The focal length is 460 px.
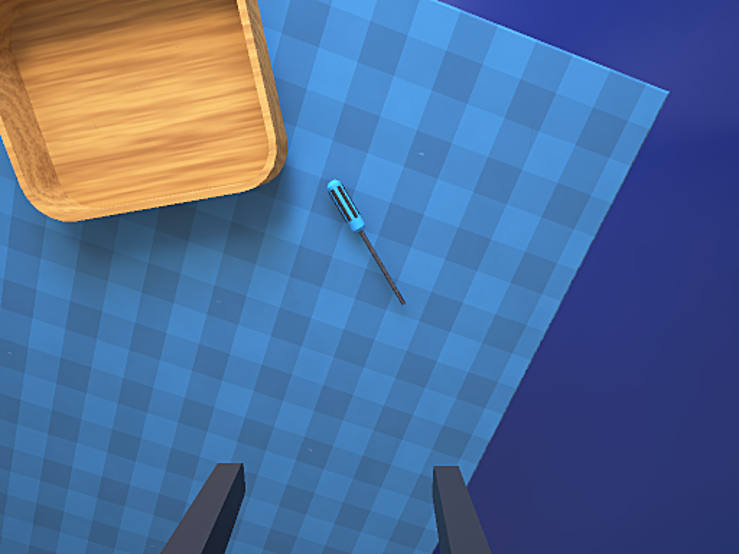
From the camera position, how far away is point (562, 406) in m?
1.161

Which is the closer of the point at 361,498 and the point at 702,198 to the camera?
the point at 361,498

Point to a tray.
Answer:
[136,103]

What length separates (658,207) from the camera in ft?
3.310

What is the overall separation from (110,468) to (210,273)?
0.697ft

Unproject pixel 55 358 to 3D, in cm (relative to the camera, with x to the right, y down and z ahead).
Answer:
(-26.0, 6.7, 37.7)

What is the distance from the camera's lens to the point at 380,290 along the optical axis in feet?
1.145

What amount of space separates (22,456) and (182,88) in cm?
35.5

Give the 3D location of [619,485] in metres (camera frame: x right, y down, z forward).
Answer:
(0.672, 0.560, 1.223)

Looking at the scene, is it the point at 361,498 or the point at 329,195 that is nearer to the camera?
the point at 329,195

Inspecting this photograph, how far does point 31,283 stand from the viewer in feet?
1.175

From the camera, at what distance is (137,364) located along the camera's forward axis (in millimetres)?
375

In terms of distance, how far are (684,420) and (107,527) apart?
1285 mm

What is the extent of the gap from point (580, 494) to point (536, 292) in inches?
45.38

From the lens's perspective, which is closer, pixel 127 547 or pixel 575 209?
pixel 575 209

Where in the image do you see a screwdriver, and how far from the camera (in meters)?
(357, 224), 0.324 meters

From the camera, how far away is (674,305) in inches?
42.22

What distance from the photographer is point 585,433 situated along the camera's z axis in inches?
46.50

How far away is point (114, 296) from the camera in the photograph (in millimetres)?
359
